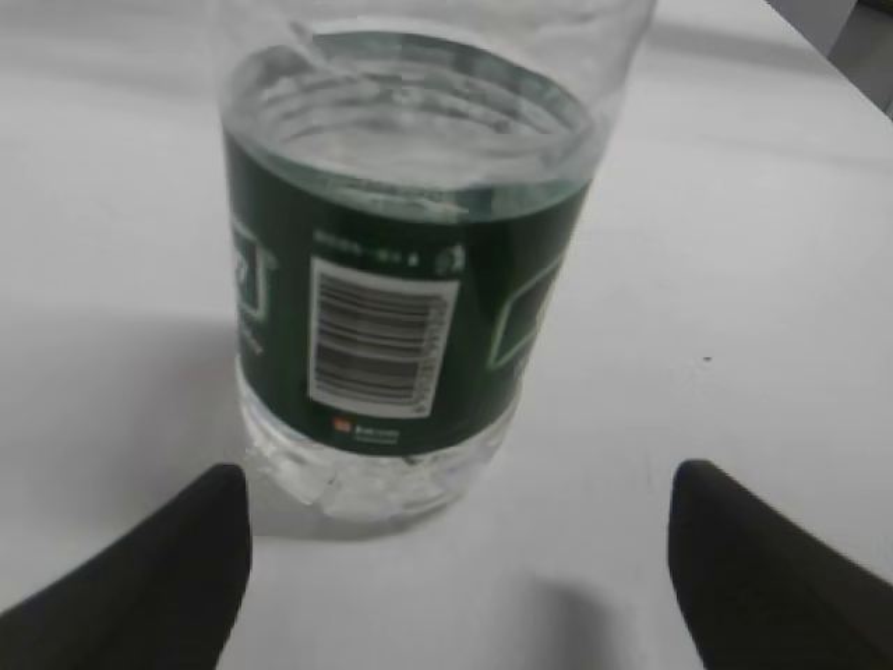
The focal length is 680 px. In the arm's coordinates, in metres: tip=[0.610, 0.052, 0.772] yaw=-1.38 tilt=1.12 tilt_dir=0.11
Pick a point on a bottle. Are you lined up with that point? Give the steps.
Bottle: at (416, 264)
Where the gripper would land if it went straight down: (449, 549)
Offset right in the picture ≈ -0.014 m
Offset up in the picture ≈ 0.014 m
Picture right, in the arm's axes = (cos(yaw), sin(yaw)) = (cos(-1.38), sin(-1.38)) = (0.190, -0.982)
Picture up, in the arm's axes = (-sin(yaw), cos(yaw)) = (0.982, 0.190)
Move = offset right · picture right + offset up · picture up = -0.014 · (0.190, -0.982) + 0.014 · (0.982, 0.190) = (0.011, 0.016) m
Target = tip + move = (0.610, 0.052) + (0.011, 0.016) = (0.621, 0.068) m
Length of the move = √(0.011² + 0.016²) = 0.019 m
Lined up (within 0.02 m)? 0.019 < 0.02, so yes
